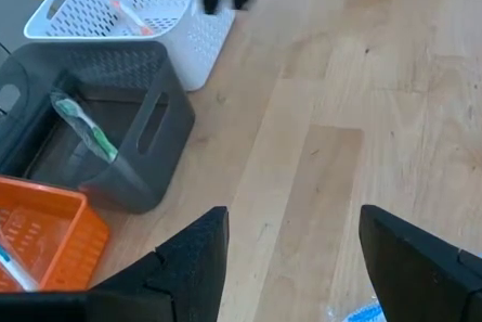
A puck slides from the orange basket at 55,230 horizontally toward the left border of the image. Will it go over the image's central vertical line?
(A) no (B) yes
A

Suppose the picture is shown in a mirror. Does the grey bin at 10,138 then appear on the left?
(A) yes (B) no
B

